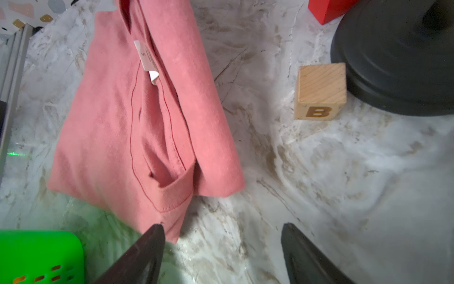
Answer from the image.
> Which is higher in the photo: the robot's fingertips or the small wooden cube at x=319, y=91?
The small wooden cube at x=319, y=91
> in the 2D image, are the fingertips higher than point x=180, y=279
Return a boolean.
True
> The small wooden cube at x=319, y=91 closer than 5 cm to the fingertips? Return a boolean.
False
